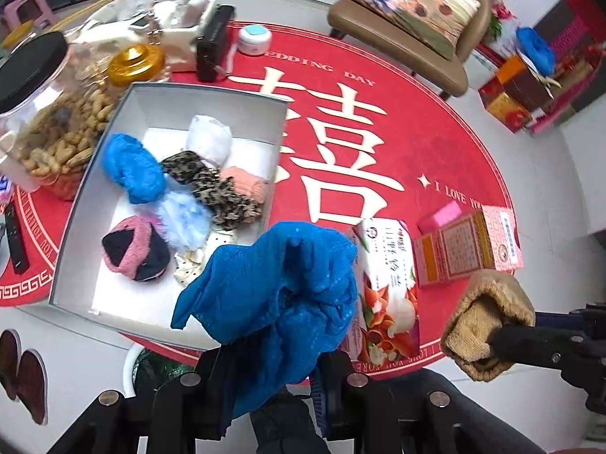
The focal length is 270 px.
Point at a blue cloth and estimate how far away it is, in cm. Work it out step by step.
Location: (283, 294)
Edge pixels: (220, 342), (355, 247)
Span in pixels = √((355 − 220)² + (342 − 247)²) = 165 px
True span ≈ 5.7 cm
Depth = focal length × true span / span in pixels = 270 × 5.7 / 165 = 9.3 cm
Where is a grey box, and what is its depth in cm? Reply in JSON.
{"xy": [155, 114], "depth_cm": 32.4}
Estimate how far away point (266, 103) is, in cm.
29.1
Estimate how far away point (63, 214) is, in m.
0.308
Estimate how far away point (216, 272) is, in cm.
8.8
